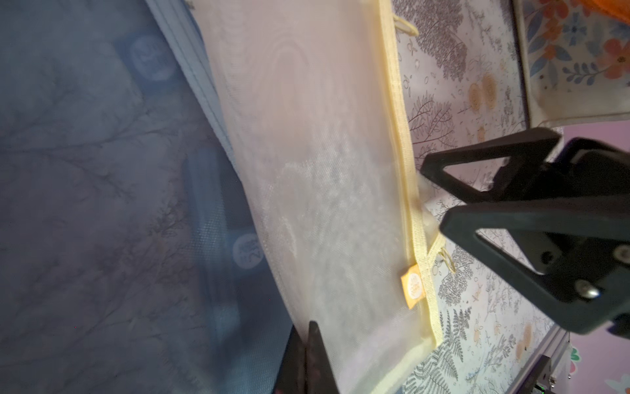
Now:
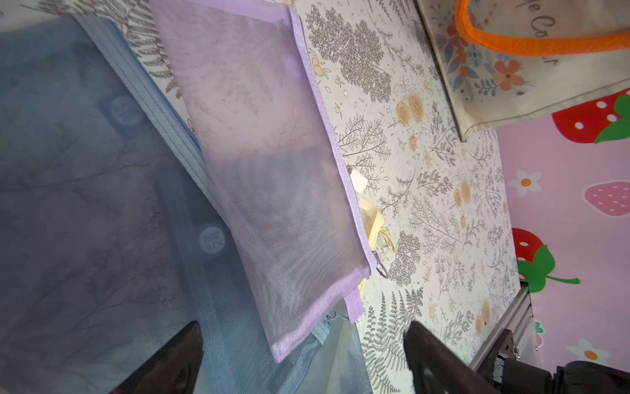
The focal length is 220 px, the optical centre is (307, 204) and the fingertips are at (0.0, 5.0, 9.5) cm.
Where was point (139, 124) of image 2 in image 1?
[169, 80]
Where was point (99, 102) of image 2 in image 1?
[117, 39]
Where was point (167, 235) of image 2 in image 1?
[193, 232]
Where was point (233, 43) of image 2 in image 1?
out of view
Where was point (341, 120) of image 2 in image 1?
[409, 99]
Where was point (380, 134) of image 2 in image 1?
[448, 120]
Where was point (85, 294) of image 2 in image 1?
[82, 305]
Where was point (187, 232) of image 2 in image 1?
[218, 234]
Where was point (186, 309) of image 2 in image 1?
[210, 329]
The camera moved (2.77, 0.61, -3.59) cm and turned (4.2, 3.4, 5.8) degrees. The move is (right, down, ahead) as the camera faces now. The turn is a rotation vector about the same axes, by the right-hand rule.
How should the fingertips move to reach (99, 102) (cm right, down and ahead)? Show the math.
Same point in image 1: (117, 39)
Lens distortion: small
Without the rotation = (117, 39) rotated by (-4.2, -3.4, -5.8) degrees = (88, 75)
Parallax in y = 75 − 102 = -27 px
Pixels from centre = 75 − 204 = -129 px
Depth = (focal length × move down − pixels from centre × move ahead) ÷ parallax = (220 × 0.61 − (-129) × (-3.59)) ÷ (-27) = (134.2 − 463.11) ÷ (-27) = -328.91 ÷ (-27) = 12.2 cm
Right of the camera ≈ -11.5 cm
Down from the camera ≈ -5.3 cm
Offset = (right, down, depth) − fingertips = (-11.5, -5.3, 12.2) − (0.0, 5.0, 9.5) = (-11.5, -10.3, 2.7) cm
Is that point where the fingertips would close? no
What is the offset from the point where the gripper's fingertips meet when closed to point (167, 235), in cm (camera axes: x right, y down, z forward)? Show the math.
Same point in image 1: (193, 232)
Lens distortion: small
Without the rotation = (193, 232) rotated by (-4.2, -3.4, -5.8) degrees = (179, 262)
Parallax in y = 262 − 235 = 27 px
Pixels from centre = 262 − 204 = 58 px
Depth = (focal length × move down − pixels from centre × move ahead) ÷ parallax = (220 × 0.61 − 58 × (-3.59)) ÷ 27 = (134.2 − (-208.22)) ÷ 27 = 342.42 ÷ 27 = 12.7 cm
Right of the camera = (x − centre x) × depth ÷ focal length = (167 − 307) × 12.7 ÷ 220 = -8.1 cm
Down from the camera = (y − centre y) × depth ÷ focal length = (235 − 204) × 12.7 ÷ 220 = 1.8 cm
Offset = (right, down, depth) − fingertips = (-8.1, 1.8, 12.7) − (0.0, 5.0, 9.5) = (-8.1, -3.2, 3.2) cm
Is that point where the fingertips would close? no
